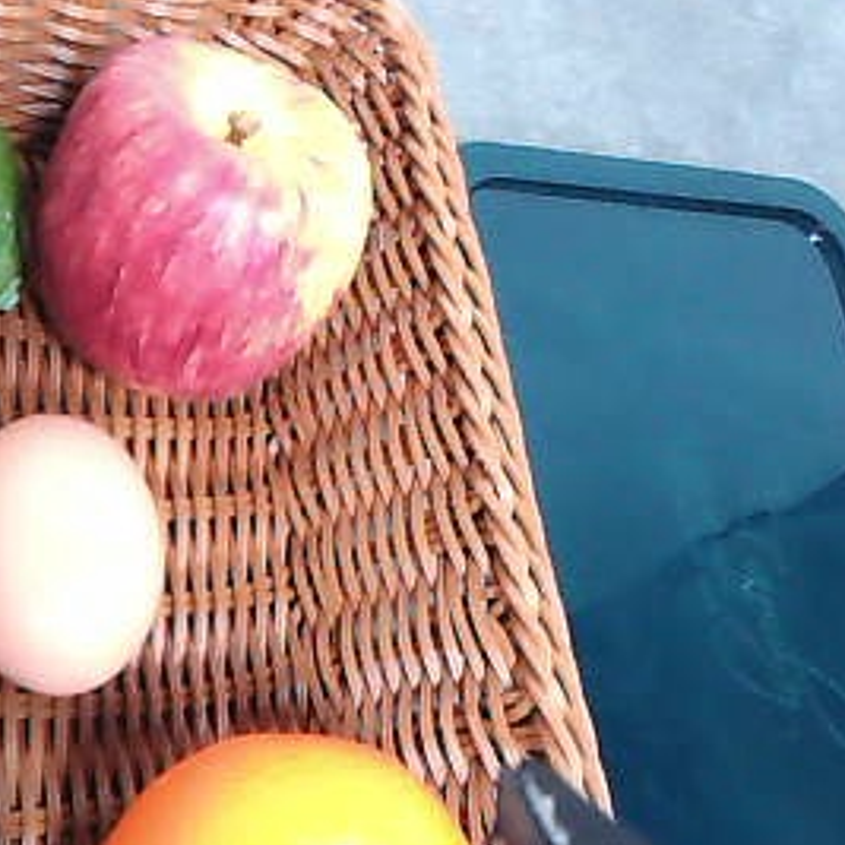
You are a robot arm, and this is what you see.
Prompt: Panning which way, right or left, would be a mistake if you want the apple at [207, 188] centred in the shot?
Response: right

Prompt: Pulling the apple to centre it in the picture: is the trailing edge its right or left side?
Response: left

